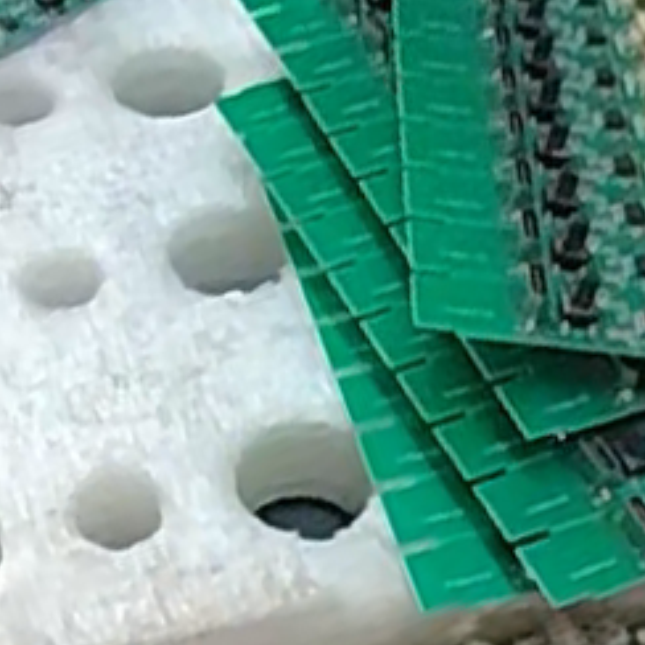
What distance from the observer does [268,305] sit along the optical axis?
31.5cm

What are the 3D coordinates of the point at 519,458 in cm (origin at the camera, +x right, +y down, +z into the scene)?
(3.3, 2.3, 27.1)

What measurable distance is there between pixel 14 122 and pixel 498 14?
11.0 cm

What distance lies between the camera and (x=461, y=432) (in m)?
0.276

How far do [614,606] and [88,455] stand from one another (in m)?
0.101

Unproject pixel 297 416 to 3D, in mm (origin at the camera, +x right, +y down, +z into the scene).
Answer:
(-5, 18, 295)

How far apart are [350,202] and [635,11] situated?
0.238 ft

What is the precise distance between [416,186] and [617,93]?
5.3 centimetres

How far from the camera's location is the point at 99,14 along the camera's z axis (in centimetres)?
38.0

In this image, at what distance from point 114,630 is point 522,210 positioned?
0.101 metres

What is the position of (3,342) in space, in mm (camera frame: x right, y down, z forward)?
(-63, 4, 306)

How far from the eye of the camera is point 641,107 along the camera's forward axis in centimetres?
31.3

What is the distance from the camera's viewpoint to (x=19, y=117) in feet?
1.169

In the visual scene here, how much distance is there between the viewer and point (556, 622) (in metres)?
0.287

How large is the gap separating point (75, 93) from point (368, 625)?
15.3 cm

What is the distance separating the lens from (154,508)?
10.98 inches

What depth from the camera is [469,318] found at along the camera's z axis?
0.261 m

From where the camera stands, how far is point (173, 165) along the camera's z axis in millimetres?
345
